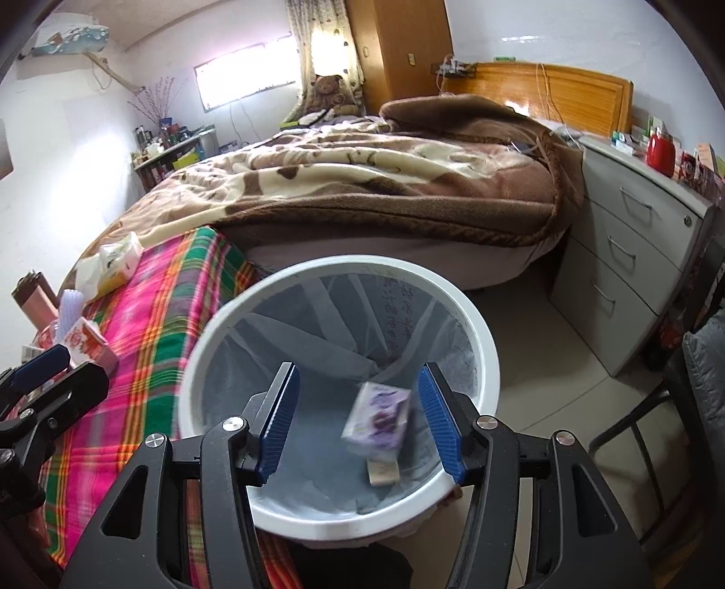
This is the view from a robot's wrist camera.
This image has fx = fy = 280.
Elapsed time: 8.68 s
How much distance lies between the bin at pixel <485, 349> and pixel <563, 257>, point to point?
=> 30.4 inches
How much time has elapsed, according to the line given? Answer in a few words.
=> 8.68 seconds
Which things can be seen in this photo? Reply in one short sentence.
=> There is a bed with blankets, a lined bin, a plaid cloth, a set of grey drawers, a teddy bear, a window and black gripper fingers with blue pads.
What's the difference between how far pixel <206, 199> is and how far the bin at pixel <485, 349> is from the camera?
=> 23.4 inches
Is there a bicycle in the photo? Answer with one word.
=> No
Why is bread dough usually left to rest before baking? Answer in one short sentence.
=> Resting gives the yeast time to make gas so the dough rises.
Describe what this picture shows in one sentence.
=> A gripper with blue-padded fingers is held over a round, plastic-lined container in a bedroom, with an unmade bed behind it and a bright plaid cloth to the left.
